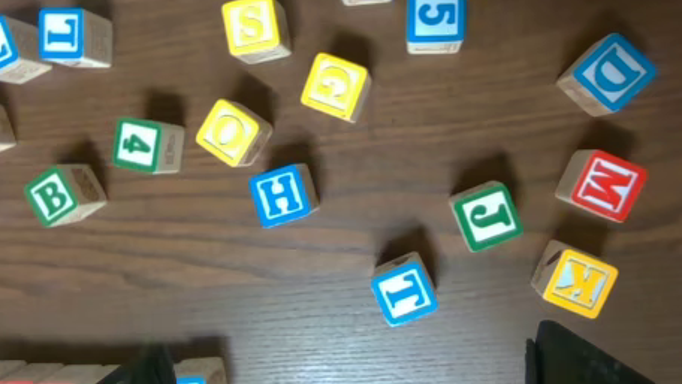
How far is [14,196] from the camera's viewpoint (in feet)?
1.119

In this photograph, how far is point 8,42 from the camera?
29.9 cm

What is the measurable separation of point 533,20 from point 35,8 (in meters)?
0.324

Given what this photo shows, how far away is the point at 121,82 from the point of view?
0.322 m

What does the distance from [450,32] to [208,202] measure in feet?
0.599

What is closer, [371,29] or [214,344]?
[371,29]

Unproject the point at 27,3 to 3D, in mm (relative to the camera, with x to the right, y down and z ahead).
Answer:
(-214, -129, 329)

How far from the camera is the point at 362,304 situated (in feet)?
1.012

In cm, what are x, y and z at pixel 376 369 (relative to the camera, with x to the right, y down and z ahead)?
(2.3, 11.4, 31.0)

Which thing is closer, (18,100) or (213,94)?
(213,94)

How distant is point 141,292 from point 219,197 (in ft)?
0.288

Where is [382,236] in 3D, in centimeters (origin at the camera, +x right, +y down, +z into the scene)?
(2.6, 2.8, 30.4)

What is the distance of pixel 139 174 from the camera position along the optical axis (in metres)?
0.325

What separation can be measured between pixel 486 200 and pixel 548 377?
181 mm

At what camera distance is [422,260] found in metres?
0.295

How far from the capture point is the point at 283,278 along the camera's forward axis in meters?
0.315

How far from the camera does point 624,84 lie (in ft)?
0.814

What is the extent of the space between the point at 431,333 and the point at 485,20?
0.633 feet

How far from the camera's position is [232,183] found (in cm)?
31.6

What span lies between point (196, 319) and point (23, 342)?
13.8 cm

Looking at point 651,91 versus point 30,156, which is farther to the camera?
point 30,156
